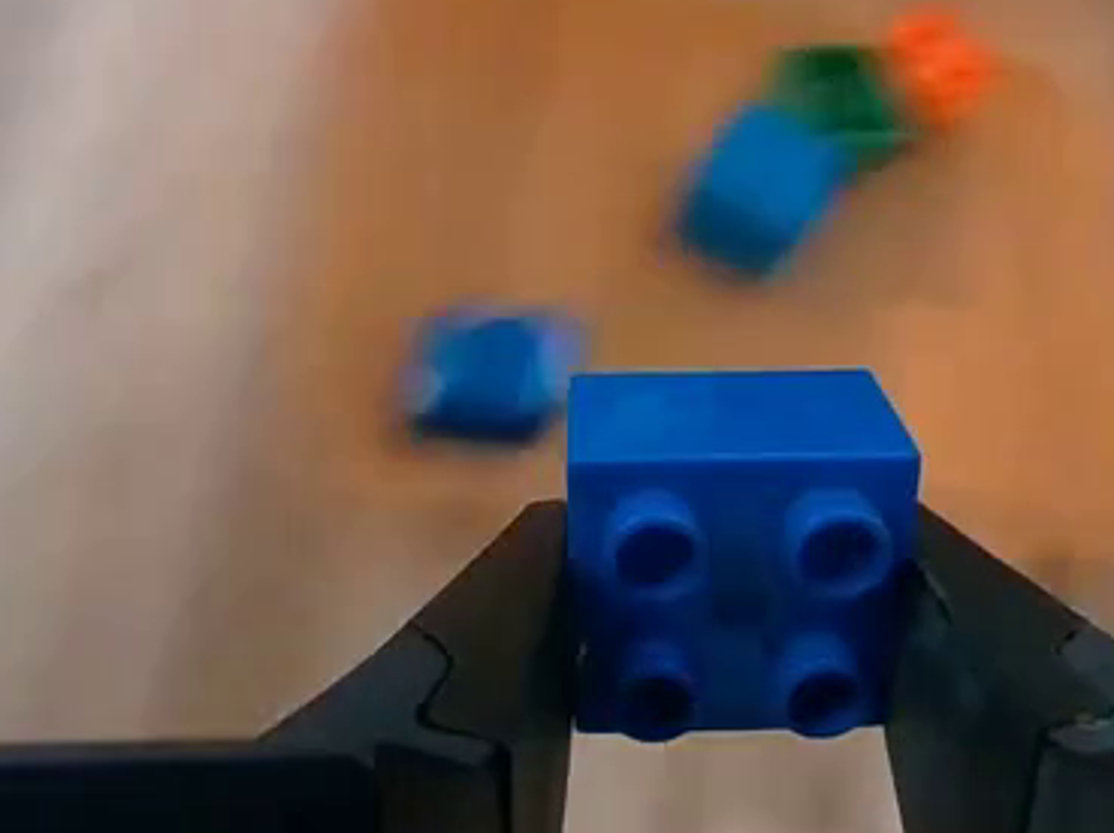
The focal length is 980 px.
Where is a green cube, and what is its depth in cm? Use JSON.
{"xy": [828, 89], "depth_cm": 28.9}
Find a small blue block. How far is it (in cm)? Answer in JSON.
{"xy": [774, 170], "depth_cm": 25.6}
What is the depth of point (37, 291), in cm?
22.2
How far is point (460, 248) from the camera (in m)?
0.255
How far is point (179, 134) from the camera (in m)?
0.245
